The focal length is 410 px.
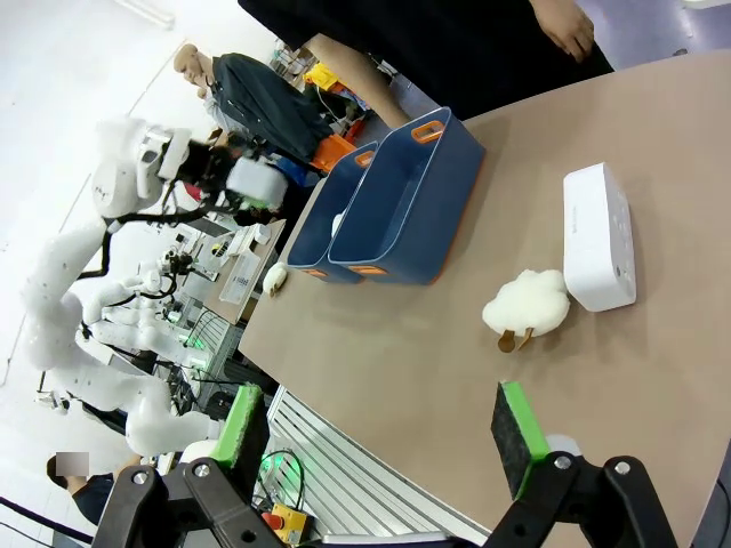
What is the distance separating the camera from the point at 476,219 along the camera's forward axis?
574mm

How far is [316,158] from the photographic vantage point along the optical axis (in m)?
2.103

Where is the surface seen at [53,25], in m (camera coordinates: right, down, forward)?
(-3.654, -2.993, 3.102)

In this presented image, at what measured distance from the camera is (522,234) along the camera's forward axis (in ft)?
1.594

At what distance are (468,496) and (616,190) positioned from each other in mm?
336

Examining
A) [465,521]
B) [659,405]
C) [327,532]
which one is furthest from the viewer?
[327,532]

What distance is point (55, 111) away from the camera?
3335mm

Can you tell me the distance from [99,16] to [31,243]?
2.748 metres

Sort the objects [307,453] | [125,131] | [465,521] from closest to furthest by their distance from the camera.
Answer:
[465,521]
[125,131]
[307,453]

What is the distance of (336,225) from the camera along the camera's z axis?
89.6 centimetres

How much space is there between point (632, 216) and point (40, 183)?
4910 millimetres

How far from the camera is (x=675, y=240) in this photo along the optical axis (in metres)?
0.308

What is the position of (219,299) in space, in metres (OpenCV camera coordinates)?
(-0.840, 0.101, 2.275)

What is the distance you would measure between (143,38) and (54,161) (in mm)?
1745

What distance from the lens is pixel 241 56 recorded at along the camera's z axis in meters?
1.799

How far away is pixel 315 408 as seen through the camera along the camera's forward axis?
68.8cm

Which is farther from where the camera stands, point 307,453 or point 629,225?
point 307,453

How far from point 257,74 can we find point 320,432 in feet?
5.584

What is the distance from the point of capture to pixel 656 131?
36.5 centimetres

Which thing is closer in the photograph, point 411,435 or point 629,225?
point 629,225

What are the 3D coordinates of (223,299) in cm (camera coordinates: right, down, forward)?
(-80.7, 9.9, 224.2)

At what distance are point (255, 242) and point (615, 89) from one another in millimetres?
2029

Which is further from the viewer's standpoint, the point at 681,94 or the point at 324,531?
the point at 324,531
